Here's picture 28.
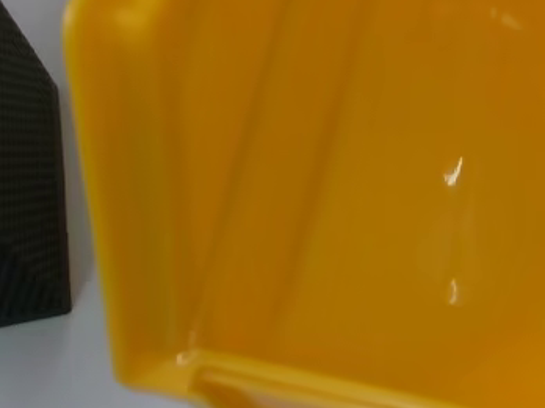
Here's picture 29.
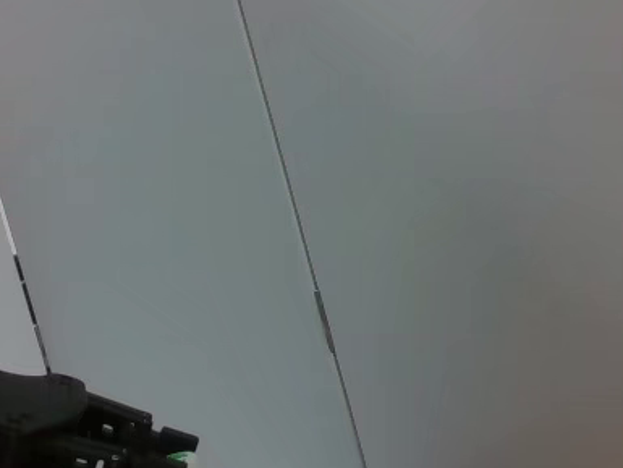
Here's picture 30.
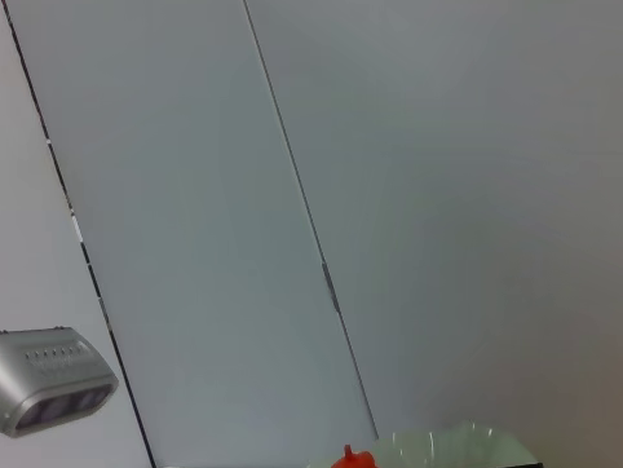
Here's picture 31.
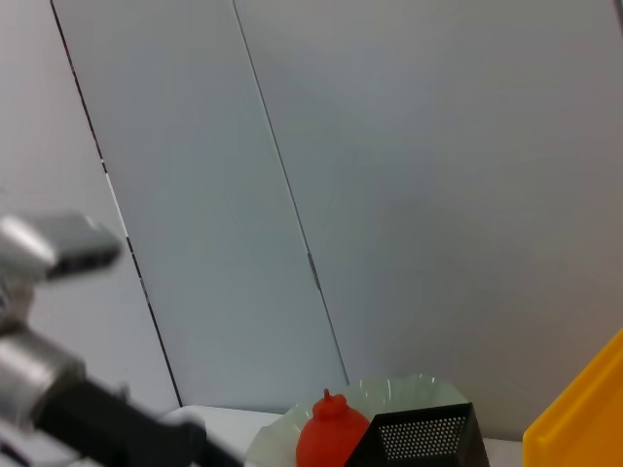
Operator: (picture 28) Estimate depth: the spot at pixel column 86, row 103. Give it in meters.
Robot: Around 0.139 metres.
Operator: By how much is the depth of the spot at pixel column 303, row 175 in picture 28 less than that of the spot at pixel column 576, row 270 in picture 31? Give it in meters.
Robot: 0.268 metres.
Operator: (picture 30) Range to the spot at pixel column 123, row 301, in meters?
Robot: Around 0.977 metres.
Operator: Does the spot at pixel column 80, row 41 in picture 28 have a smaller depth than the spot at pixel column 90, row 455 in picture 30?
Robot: Yes.
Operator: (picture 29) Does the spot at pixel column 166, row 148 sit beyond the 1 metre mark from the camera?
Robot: No.
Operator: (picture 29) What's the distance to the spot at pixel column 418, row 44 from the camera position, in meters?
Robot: Around 0.606 metres.
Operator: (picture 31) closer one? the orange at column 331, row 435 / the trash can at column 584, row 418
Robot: The trash can.
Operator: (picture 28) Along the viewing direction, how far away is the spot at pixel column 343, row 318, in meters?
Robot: Around 0.232 metres.
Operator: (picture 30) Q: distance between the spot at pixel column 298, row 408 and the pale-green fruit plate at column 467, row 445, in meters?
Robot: Around 0.217 metres.
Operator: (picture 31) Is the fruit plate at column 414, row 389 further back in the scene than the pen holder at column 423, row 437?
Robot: Yes.
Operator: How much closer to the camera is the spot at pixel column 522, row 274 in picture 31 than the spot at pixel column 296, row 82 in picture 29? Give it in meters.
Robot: 0.151 metres.
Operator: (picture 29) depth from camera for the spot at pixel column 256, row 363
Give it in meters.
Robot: Around 0.779 metres.
